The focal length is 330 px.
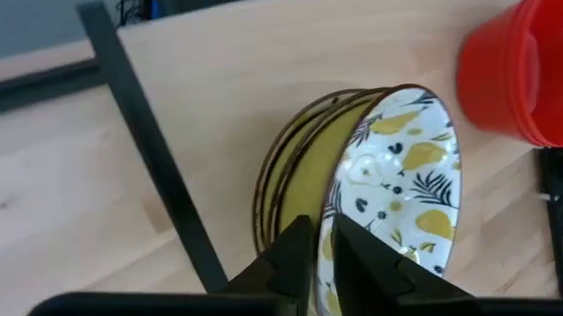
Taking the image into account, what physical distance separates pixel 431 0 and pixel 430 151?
150 millimetres

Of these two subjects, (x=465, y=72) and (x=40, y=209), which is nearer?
(x=465, y=72)

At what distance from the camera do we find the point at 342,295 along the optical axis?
0.08 m

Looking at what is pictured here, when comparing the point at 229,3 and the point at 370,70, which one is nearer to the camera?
the point at 229,3

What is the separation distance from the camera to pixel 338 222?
0.308 feet

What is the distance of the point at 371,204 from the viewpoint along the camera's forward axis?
191 mm

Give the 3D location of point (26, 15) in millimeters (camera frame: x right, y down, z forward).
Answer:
(-237, -132, 311)

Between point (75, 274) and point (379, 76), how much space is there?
0.35m

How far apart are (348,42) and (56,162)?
30.0 centimetres

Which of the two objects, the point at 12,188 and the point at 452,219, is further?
the point at 12,188

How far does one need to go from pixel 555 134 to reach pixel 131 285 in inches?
17.22

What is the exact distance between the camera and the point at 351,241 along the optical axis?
0.08 metres

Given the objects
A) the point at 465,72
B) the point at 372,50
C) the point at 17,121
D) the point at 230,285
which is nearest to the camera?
the point at 230,285

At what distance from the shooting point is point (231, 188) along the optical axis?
0.20 metres

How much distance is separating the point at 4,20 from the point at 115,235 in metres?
0.23

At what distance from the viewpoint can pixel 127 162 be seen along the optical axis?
0.35 m

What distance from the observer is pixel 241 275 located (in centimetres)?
6.3

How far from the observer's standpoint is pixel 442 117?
16.0 centimetres

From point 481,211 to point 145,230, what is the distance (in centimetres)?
52.6

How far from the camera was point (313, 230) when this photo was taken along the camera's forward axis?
10.0 cm

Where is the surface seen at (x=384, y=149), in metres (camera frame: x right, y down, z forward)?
(0.060, -0.005, 0.186)

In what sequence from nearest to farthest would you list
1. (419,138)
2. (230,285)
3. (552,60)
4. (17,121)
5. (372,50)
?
1. (230,285)
2. (419,138)
3. (372,50)
4. (552,60)
5. (17,121)

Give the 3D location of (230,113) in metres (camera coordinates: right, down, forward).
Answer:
(-0.030, -0.026, 0.192)
